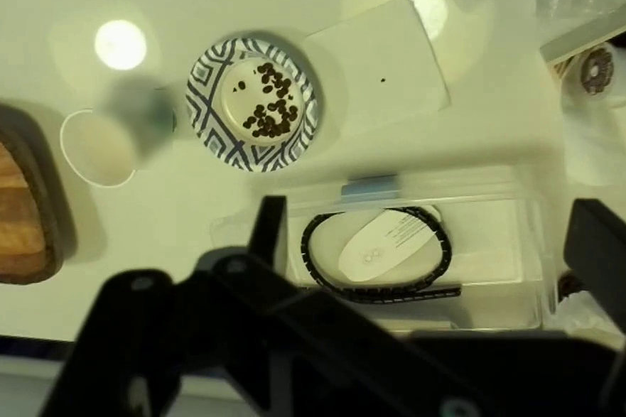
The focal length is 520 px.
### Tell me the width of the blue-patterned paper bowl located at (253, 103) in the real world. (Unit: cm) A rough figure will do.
~15 cm.

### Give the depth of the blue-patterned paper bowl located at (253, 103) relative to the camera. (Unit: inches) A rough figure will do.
~24 in.

